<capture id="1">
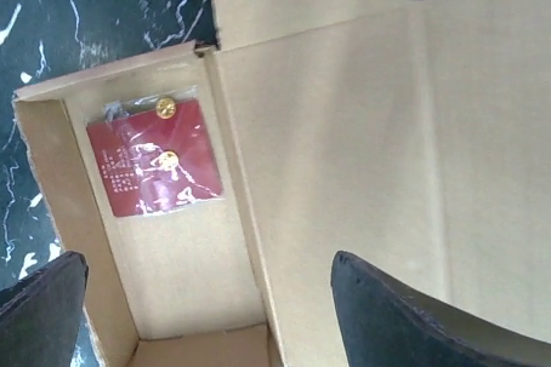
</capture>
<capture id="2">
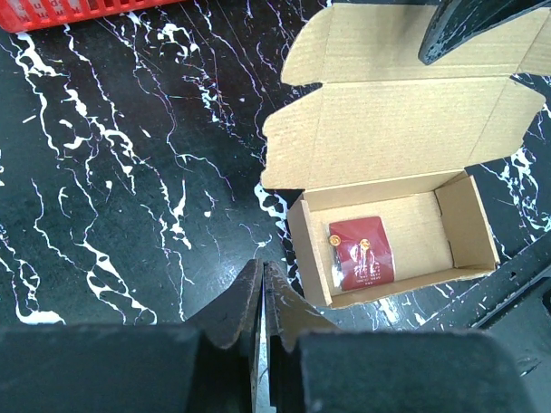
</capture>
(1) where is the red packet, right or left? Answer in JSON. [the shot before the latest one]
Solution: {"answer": "left"}
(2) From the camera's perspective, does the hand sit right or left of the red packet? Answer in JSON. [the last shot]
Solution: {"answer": "left"}
